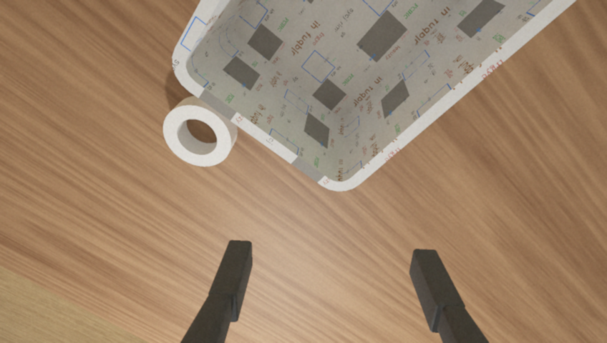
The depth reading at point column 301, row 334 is 44.2 cm.
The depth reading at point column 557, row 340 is 39.2 cm.
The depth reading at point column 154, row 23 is 24.1 cm.
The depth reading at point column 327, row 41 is 23.2 cm.
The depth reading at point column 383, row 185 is 29.8 cm.
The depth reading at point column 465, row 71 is 15.5 cm.
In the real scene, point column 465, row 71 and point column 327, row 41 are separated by 10.5 cm, point to point.
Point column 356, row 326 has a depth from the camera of 42.0 cm.
